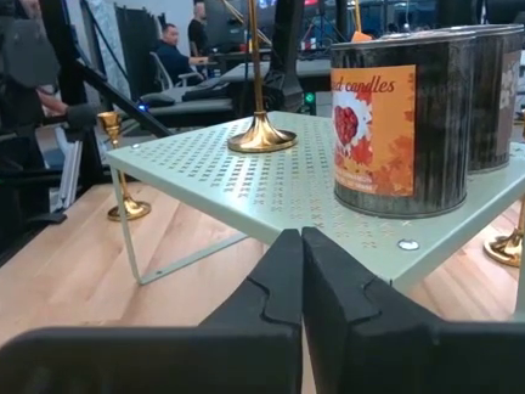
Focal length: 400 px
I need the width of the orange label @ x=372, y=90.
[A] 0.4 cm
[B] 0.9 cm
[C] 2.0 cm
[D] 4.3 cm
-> [D] 4.3 cm
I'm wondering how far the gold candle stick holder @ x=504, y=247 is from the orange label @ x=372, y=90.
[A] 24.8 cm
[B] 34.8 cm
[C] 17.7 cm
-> [B] 34.8 cm
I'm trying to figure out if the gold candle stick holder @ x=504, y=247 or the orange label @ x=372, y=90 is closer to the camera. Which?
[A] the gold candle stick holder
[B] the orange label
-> [B] the orange label
